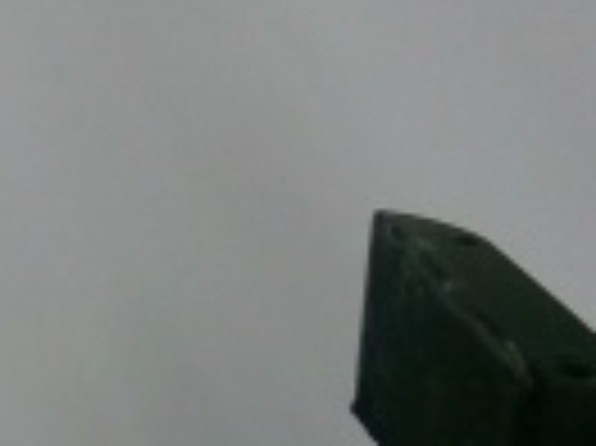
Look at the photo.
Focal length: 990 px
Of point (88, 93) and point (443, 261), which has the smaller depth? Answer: point (443, 261)
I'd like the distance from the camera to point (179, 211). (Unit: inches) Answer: 11 inches
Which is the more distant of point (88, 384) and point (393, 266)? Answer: point (88, 384)
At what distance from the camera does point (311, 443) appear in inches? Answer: 10 inches
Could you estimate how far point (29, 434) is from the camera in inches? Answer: 10 inches
